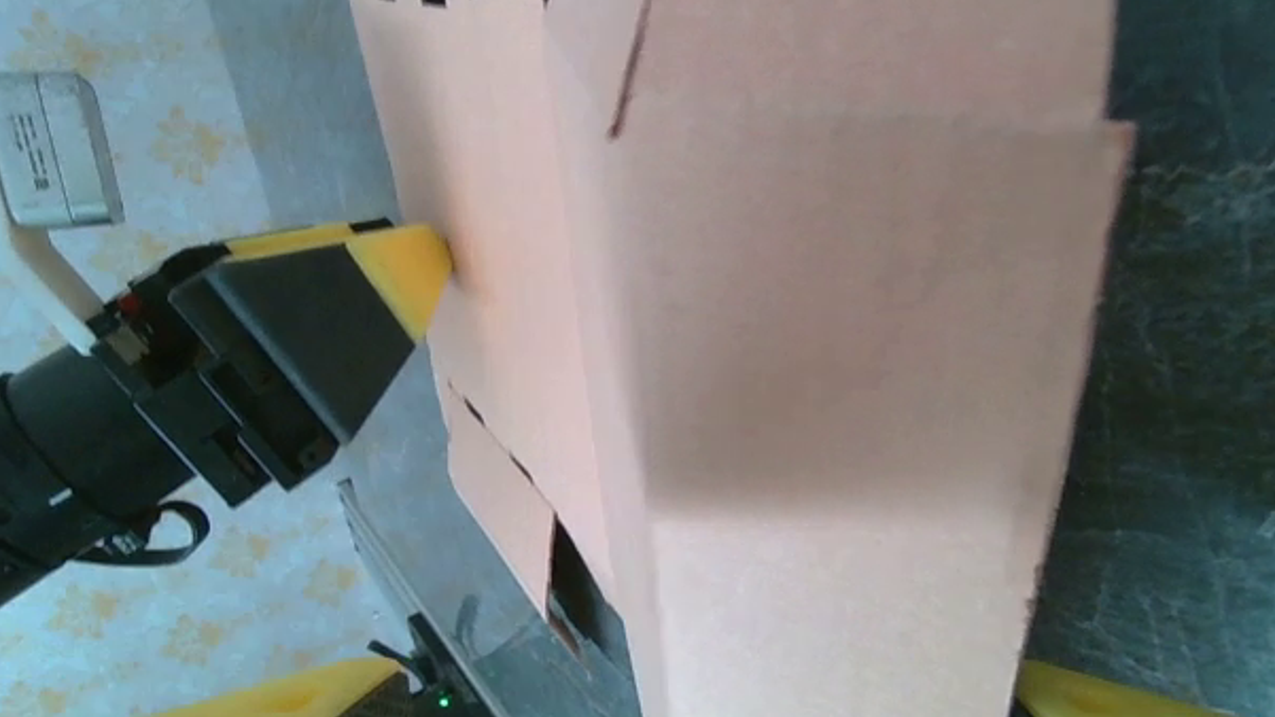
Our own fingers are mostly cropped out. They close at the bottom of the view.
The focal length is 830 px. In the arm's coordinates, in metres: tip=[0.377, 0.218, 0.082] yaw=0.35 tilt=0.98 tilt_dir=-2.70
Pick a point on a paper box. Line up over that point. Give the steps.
Paper box: pixel (769, 179)
Spot straight below the gripper: (1033, 500)
Gap right in the image ~ 0.011 m (as if seen from straight overhead; perspective puts the point's pixel left of the landing spot)
Gap up in the image ~ 0.062 m
Image right, in the arm's axes = (cos(yaw), sin(yaw)) = (cos(0.35), sin(0.35)) = (0.939, 0.343)
Image up, in the arm's axes = (-sin(yaw), cos(yaw)) = (-0.343, 0.939)
Move = gap right * image right + gap up * image up = 0.011 * (0.939, 0.343) + 0.062 * (-0.343, 0.939) = (-0.011, 0.062) m
Goal = tip + move = (0.377, 0.218) + (-0.011, 0.062) = (0.366, 0.280) m
Length of the move = sqrt((-0.011)**2 + 0.062**2) = 0.063 m
Lined up already (within 0.02 m)? 0.063 >= 0.02, so no
